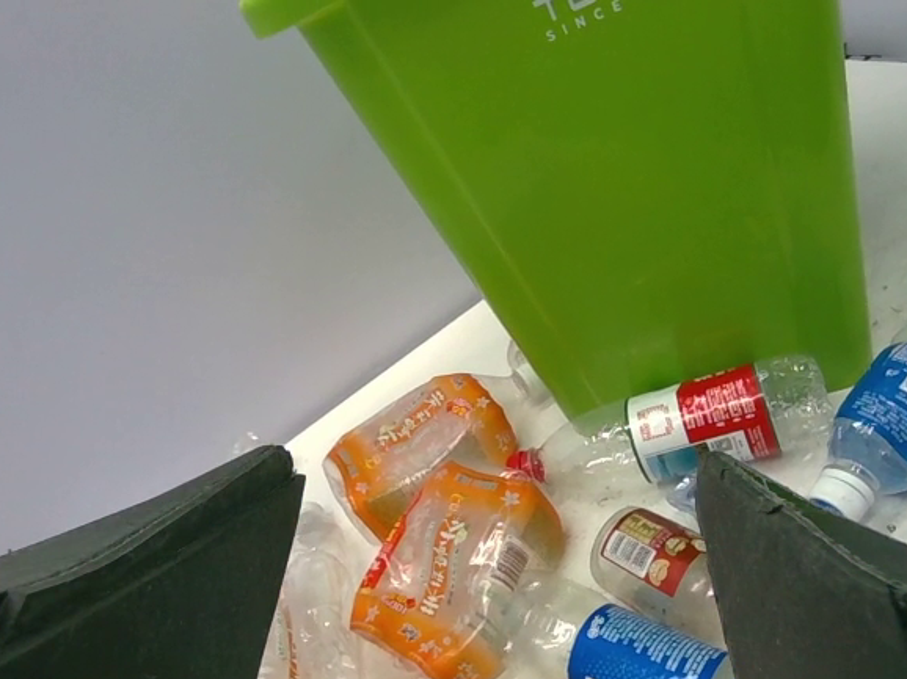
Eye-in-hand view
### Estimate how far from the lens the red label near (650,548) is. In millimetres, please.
Approximately 397 millimetres.

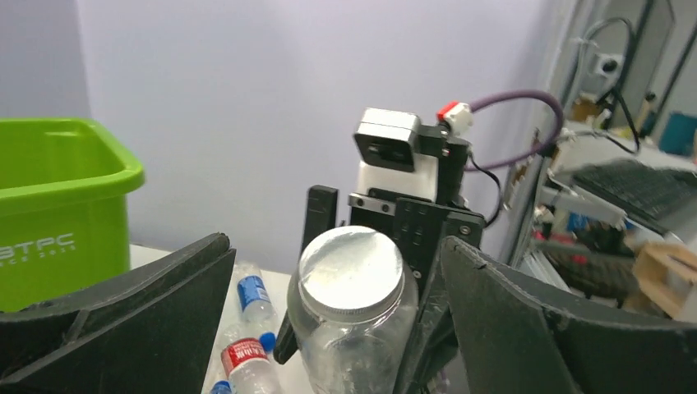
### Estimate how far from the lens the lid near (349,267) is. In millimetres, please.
Approximately 180 millimetres.

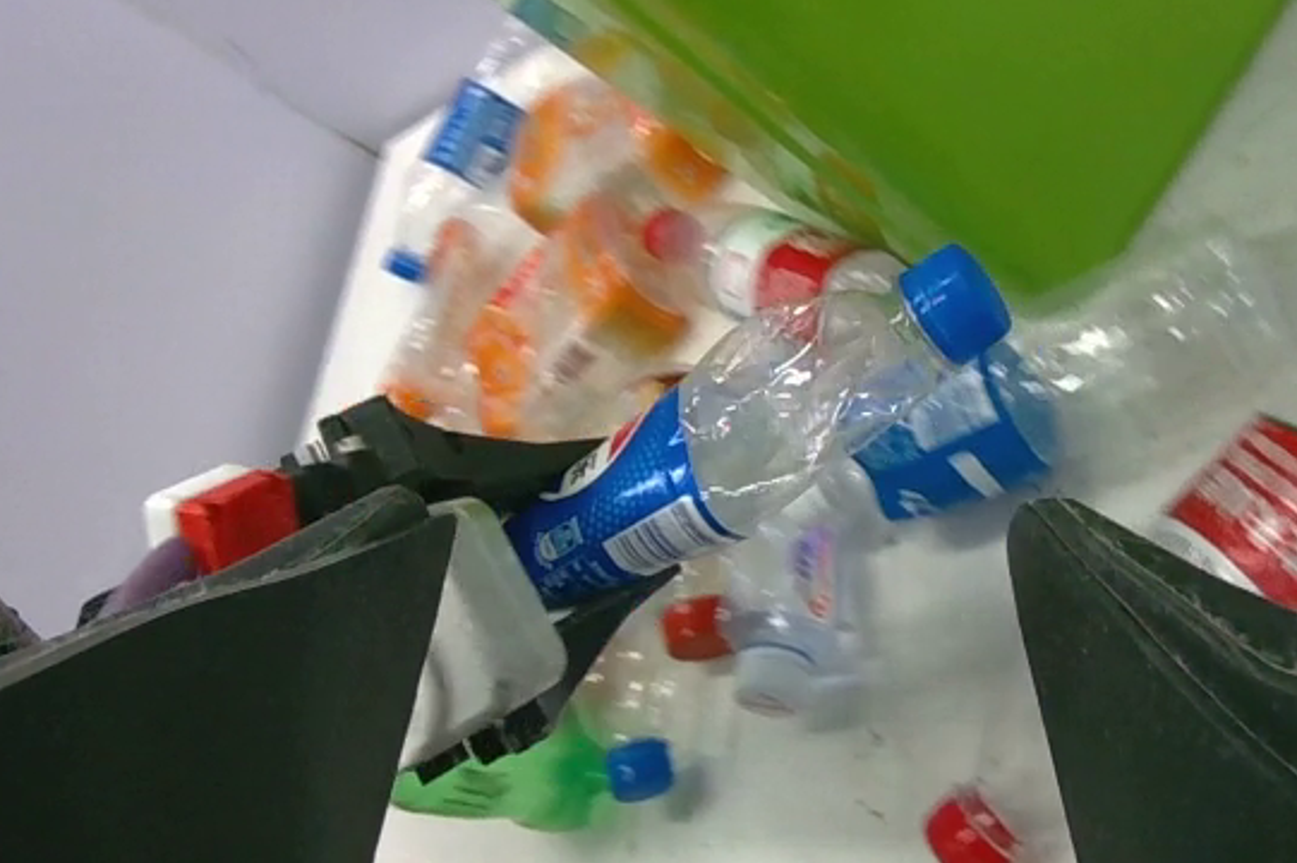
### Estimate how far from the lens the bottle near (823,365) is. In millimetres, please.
Approximately 260 millimetres.

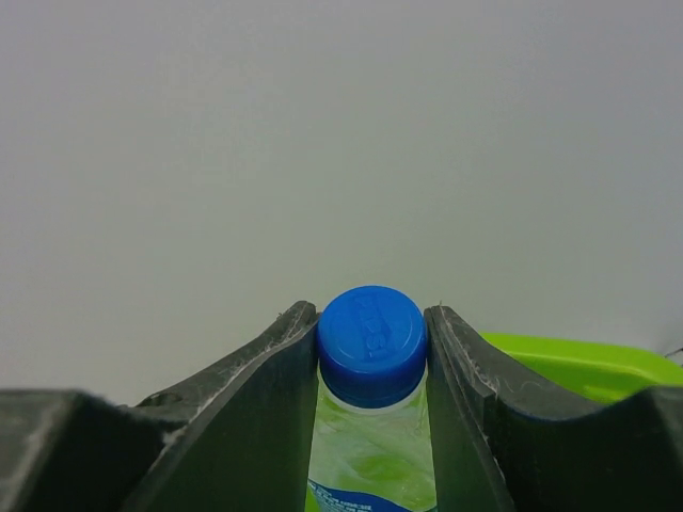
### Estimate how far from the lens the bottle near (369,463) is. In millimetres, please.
Approximately 161 millimetres.

